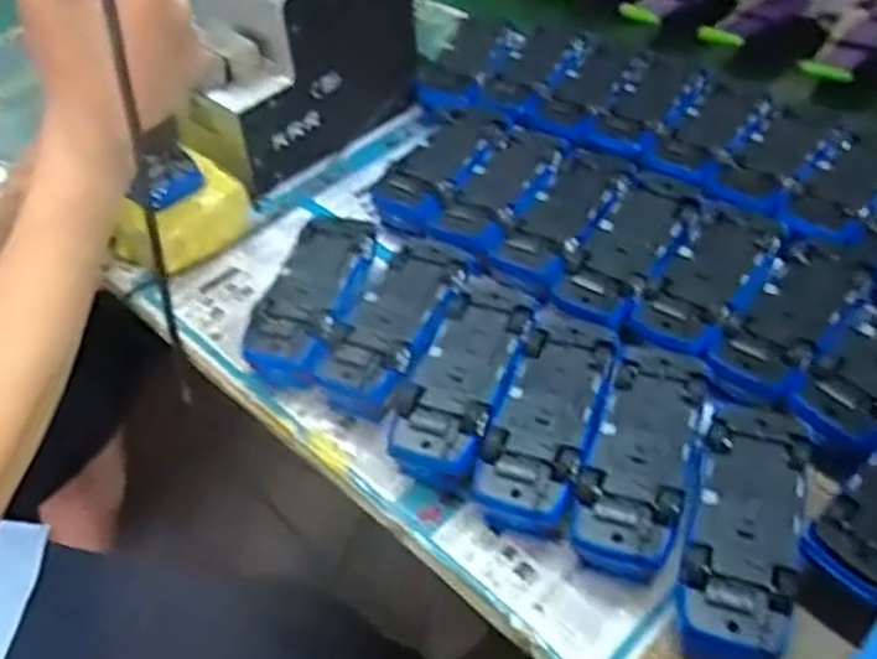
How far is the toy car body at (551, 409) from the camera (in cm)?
48.7
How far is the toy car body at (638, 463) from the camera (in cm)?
46.1
